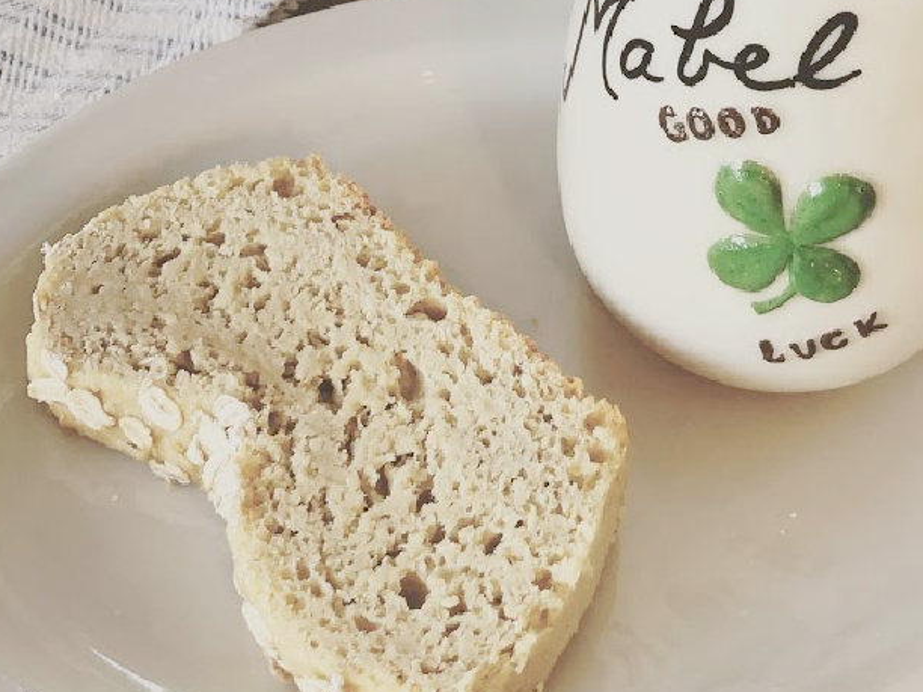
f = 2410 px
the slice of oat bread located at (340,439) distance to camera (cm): 47.1
